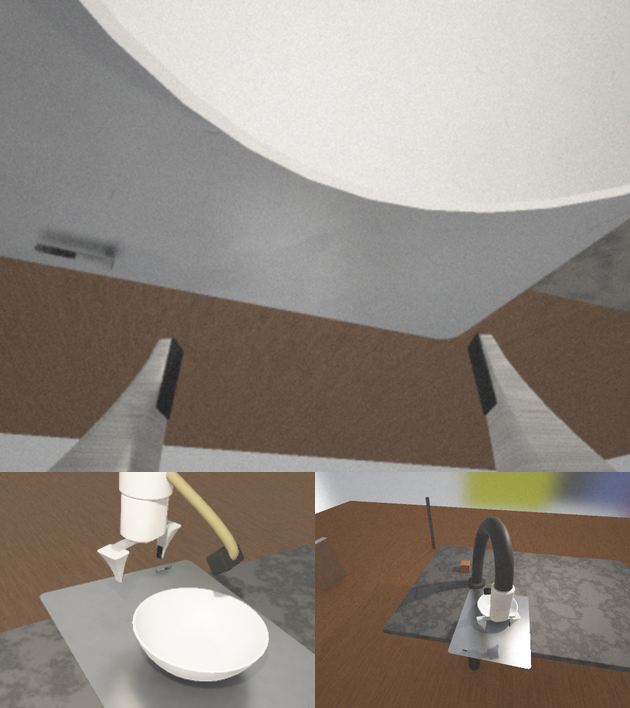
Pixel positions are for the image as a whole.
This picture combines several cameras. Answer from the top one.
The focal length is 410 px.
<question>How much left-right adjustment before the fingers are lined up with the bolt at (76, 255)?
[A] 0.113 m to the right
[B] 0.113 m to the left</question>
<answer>[B]</answer>
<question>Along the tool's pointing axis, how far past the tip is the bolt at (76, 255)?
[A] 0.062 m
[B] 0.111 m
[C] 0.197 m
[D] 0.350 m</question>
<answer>[A]</answer>
